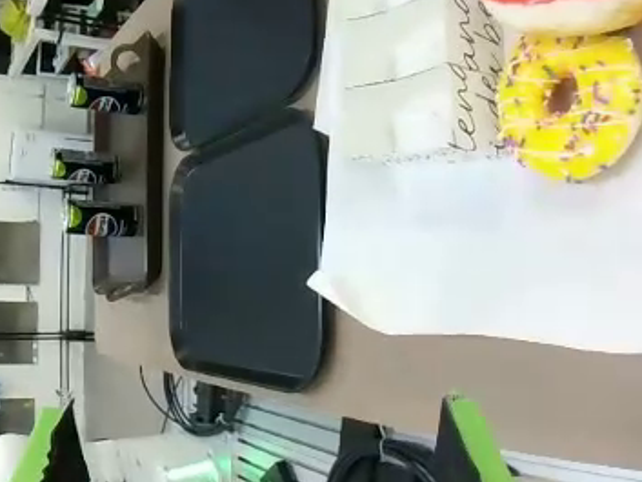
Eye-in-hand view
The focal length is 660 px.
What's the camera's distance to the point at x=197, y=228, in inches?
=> 31.8
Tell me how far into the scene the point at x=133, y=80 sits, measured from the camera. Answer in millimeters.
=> 1001
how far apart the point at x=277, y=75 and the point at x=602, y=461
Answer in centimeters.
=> 47.8
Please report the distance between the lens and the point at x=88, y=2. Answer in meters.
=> 2.693
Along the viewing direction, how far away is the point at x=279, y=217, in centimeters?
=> 64.4
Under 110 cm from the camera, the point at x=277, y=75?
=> Yes
